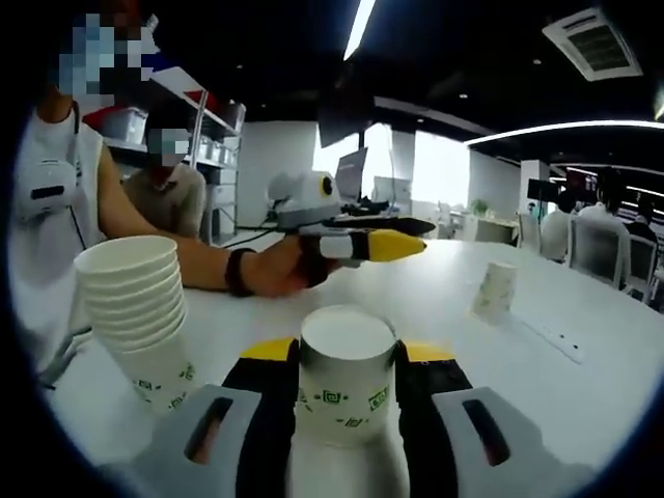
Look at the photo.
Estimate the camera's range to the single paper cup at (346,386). 3.2 inches
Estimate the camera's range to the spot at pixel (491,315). 9.7 inches
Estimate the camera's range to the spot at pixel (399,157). 189.3 inches
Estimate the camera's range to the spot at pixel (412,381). 2.8 inches
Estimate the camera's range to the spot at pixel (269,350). 3.4 inches
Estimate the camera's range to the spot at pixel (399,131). 185.2 inches
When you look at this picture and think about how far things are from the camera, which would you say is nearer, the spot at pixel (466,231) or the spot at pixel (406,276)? the spot at pixel (406,276)
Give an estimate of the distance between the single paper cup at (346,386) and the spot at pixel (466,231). 167.7 inches
